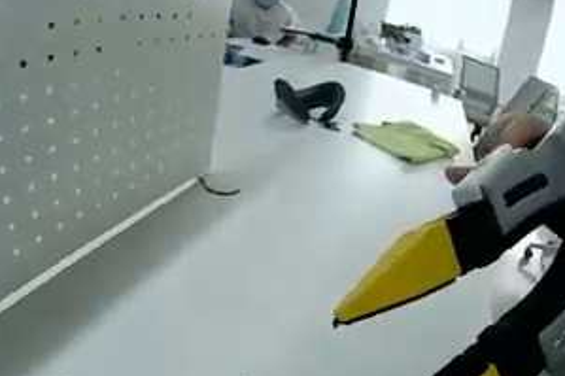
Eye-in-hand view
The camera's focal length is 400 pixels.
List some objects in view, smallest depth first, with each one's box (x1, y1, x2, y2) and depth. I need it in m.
1. green cloth: [353, 121, 459, 164], 0.853 m
2. black curved object: [274, 79, 346, 127], 0.892 m
3. office chair: [455, 55, 501, 138], 3.226 m
4. green potted plant: [380, 21, 421, 57], 3.367 m

